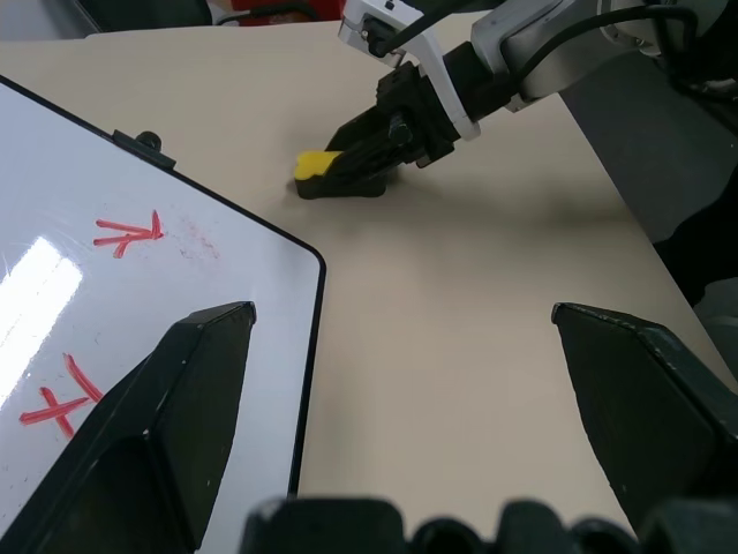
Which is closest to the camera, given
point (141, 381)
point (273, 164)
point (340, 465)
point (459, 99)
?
point (141, 381)

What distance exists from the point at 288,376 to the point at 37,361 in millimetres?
101

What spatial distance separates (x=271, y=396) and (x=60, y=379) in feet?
0.274

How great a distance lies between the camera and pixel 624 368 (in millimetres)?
77

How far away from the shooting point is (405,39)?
0.257 meters

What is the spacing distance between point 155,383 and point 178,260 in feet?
0.546

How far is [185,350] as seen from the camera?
7.0 cm

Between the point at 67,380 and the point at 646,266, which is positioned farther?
the point at 646,266

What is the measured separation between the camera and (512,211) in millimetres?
324

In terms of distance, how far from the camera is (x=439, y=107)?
0.282 metres

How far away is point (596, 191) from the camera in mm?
341

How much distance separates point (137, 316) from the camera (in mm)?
189

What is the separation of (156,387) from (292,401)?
0.517ft

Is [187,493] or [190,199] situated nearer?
[187,493]

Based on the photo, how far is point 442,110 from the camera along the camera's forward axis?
28.2 centimetres

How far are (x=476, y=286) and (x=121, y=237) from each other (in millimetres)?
195

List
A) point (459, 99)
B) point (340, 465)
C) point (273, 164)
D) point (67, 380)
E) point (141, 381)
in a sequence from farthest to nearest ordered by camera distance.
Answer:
point (273, 164), point (459, 99), point (340, 465), point (67, 380), point (141, 381)

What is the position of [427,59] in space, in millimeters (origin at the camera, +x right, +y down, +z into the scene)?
(33, -128, 263)

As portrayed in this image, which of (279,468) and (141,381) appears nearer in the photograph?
(141,381)

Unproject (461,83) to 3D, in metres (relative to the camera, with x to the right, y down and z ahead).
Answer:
(0.056, -0.119, 0.277)

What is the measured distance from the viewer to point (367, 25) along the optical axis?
27.4 cm

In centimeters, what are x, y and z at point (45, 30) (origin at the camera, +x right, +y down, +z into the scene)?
(-58.9, -45.3, 81.9)

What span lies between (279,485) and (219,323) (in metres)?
0.133
